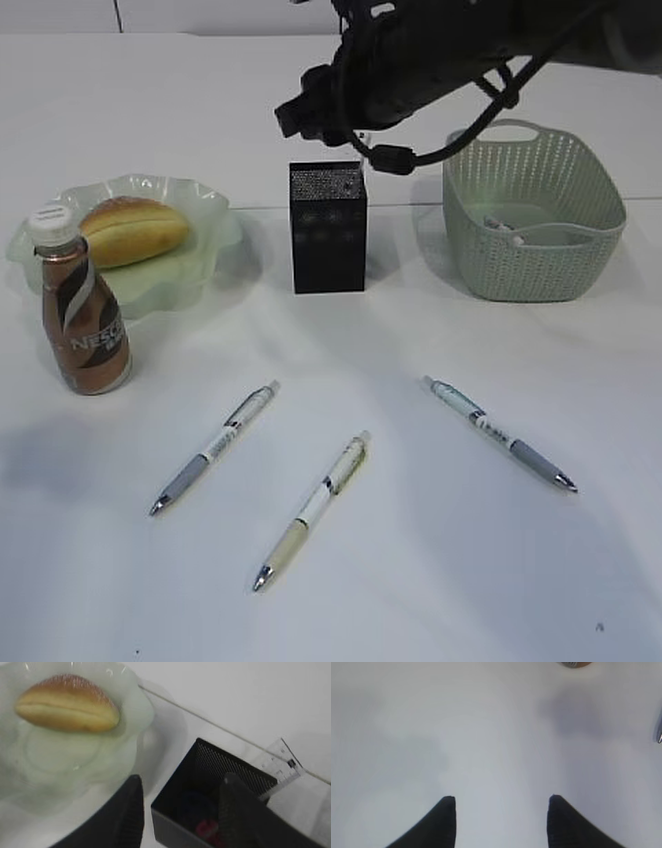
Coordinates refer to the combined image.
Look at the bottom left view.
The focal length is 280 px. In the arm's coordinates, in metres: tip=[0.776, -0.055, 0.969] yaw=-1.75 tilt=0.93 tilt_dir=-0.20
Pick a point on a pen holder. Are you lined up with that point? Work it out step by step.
Pen holder: at (188, 837)
Spot straight below the gripper: (174, 819)
Gap right in the image ≈ 0.010 m
Gap up in the image ≈ -0.010 m
Image right, in the arm's axes = (cos(yaw), sin(yaw)) = (cos(-1.75), sin(-1.75)) = (-0.178, -0.984)
Image up, in the arm's axes = (-sin(yaw), cos(yaw)) = (0.984, -0.178)
Move = gap right * image right + gap up * image up = 0.010 * (-0.178, -0.984) + (-0.010) * (0.984, -0.178) = (-0.012, -0.008) m
Goal = tip + move = (0.776, -0.055) + (-0.012, -0.008) = (0.764, -0.063) m
Distance to move = sqrt((-0.012)^2 + (-0.008)^2) = 0.014 m
Lined up (within 0.02 m)? 0.014 < 0.02, so yes
